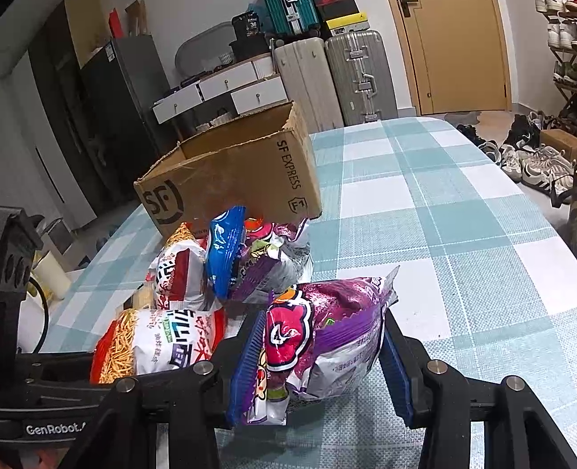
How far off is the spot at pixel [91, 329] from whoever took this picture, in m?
0.29

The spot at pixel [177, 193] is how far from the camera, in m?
0.31

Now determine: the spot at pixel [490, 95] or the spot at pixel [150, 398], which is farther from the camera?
spot at pixel [490, 95]

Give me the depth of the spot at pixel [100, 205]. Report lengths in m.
2.78

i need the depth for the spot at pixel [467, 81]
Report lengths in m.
1.81

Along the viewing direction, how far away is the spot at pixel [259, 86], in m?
1.78

